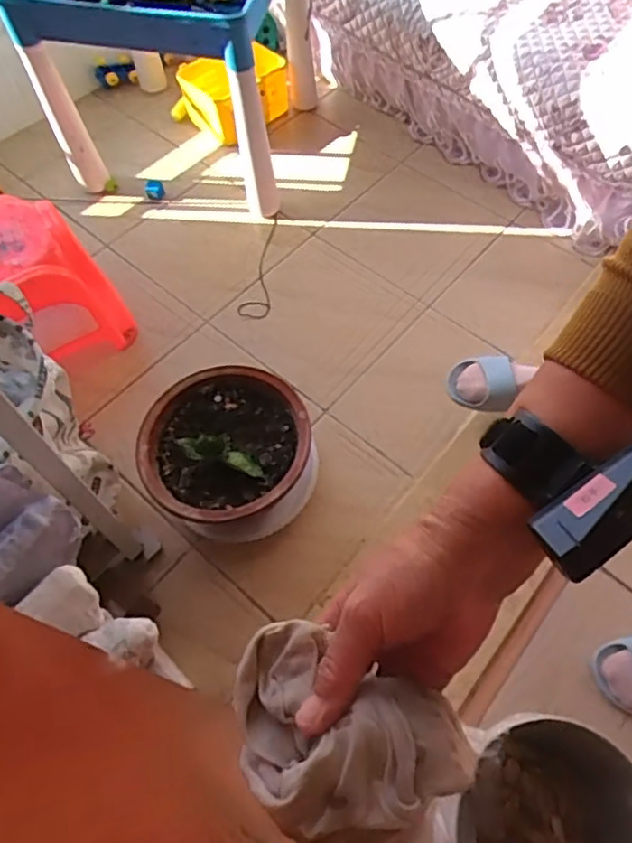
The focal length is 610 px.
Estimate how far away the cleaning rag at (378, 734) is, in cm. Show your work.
Endpoints: (240, 754), (476, 754)
Physical span ~ 11.9 cm
Span in pixels = 476 - 240 = 236 px
Distance from the camera = focal length * physical span / span in pixels = 610 * 11.9 / 236 = 30.8 cm
